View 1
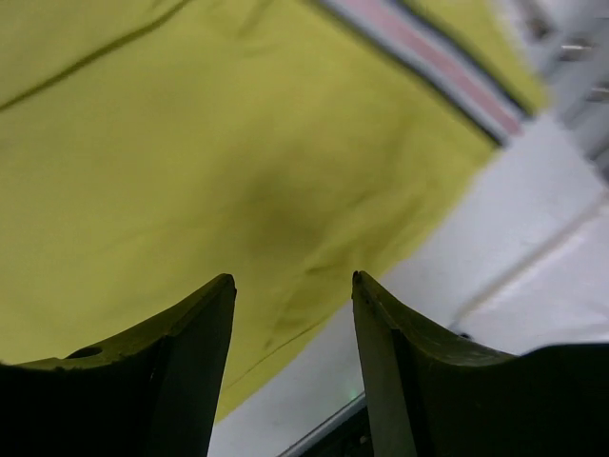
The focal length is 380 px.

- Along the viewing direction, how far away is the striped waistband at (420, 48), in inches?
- 6.2 in
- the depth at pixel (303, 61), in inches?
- 6.2 in
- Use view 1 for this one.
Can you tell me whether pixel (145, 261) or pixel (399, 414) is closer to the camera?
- pixel (399, 414)
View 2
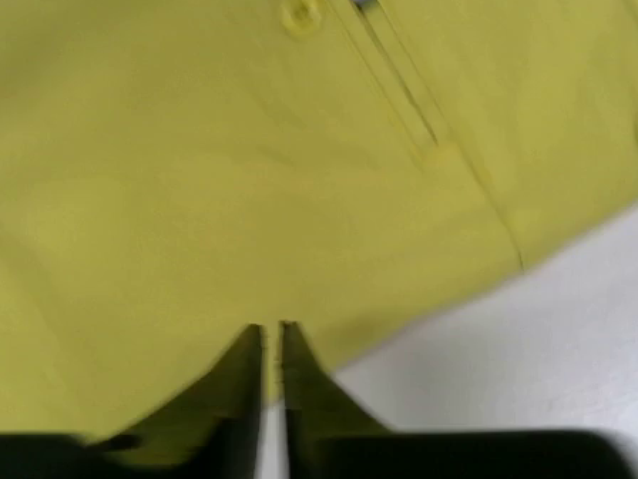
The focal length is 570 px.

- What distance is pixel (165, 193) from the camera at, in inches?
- 9.8 in
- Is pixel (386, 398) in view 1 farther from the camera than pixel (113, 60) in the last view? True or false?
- false
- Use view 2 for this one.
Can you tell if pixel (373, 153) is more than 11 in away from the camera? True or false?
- false
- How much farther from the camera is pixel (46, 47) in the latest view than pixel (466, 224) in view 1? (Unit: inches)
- 2.0 in
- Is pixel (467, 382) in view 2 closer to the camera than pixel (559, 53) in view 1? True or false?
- false
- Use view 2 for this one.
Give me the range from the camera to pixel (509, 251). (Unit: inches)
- 8.6 in
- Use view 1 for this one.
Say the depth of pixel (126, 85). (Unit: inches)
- 6.1 in
